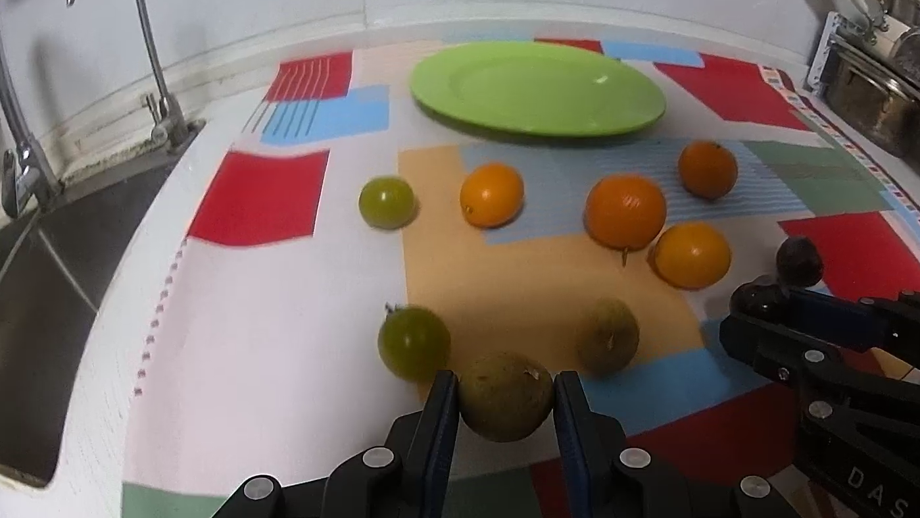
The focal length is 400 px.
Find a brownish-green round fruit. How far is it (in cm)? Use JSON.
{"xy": [607, 333], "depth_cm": 14.3}
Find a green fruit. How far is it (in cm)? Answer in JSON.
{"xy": [504, 392], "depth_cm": 10.2}
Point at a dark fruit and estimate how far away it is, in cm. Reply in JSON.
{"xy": [800, 268], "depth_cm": 18.0}
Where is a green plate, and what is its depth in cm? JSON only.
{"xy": [515, 86], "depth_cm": 33.3}
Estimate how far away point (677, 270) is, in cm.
17.6
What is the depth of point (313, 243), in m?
0.198
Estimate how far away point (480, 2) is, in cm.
38.7
